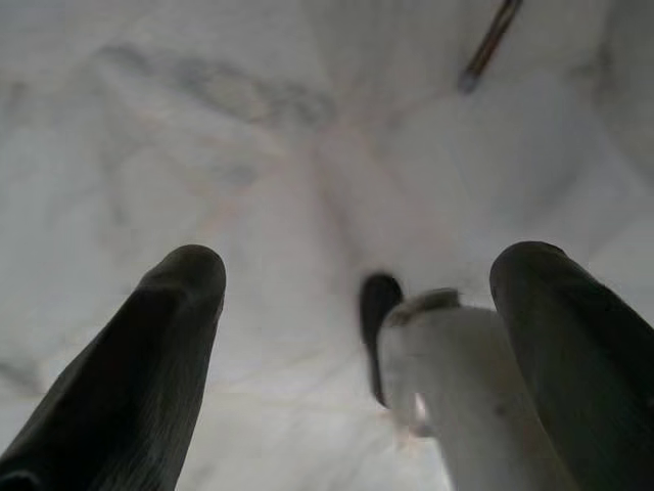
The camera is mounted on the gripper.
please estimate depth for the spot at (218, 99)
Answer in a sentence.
It's about 60.7 cm away.
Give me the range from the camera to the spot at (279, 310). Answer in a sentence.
It's about 60.3 cm away.
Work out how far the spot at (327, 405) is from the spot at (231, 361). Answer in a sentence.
The distance is about 15.3 cm.
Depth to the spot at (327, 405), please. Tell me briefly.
Approximately 60.2 cm.
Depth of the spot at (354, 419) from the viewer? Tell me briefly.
Approximately 60.1 cm.
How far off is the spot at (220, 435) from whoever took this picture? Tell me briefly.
61.0 cm from the camera.
